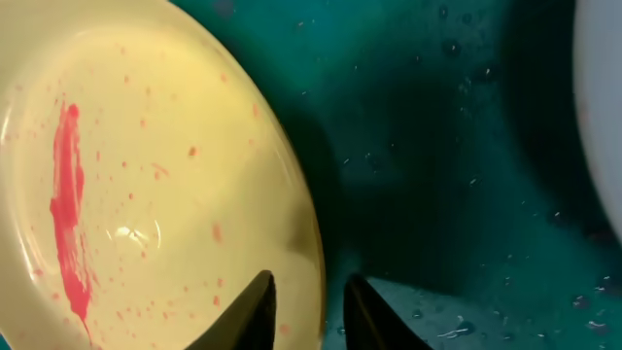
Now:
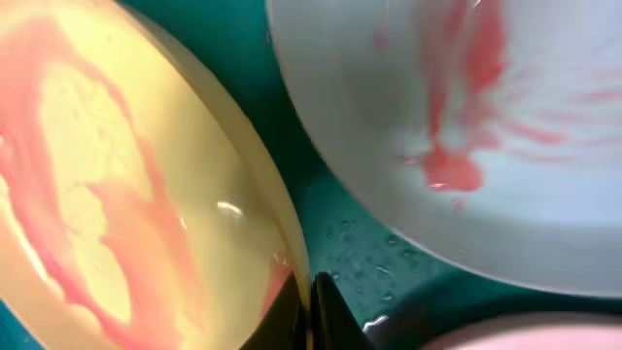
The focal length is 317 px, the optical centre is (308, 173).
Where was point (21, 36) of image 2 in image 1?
out of view
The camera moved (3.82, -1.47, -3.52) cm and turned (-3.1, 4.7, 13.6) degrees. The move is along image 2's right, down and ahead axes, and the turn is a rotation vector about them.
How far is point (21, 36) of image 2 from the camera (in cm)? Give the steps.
In image 1: out of view, so can't triangulate
Depth ≈ 12.0 cm
